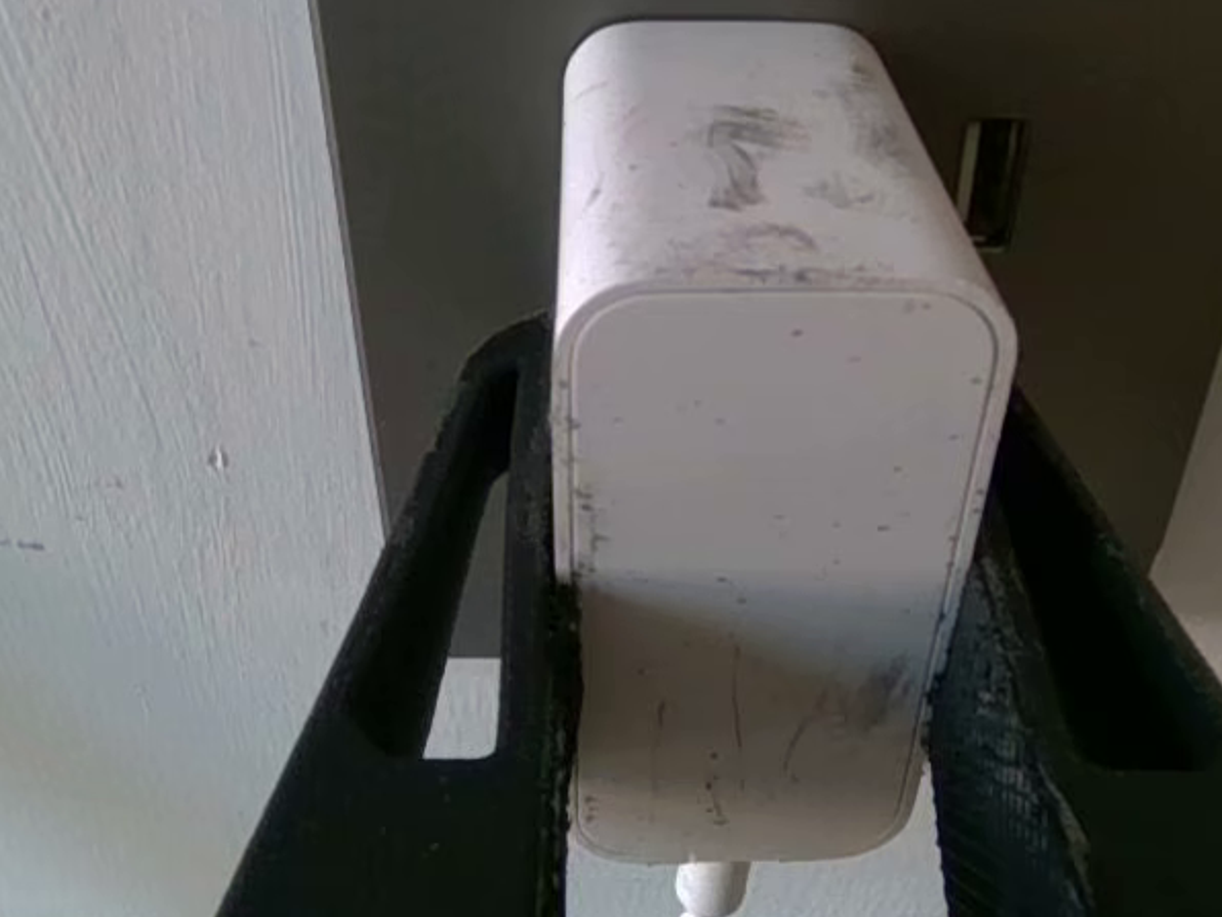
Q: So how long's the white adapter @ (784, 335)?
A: ~2.9 inches
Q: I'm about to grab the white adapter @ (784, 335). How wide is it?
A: ~1.2 inches
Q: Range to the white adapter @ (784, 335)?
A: ~3.5 inches
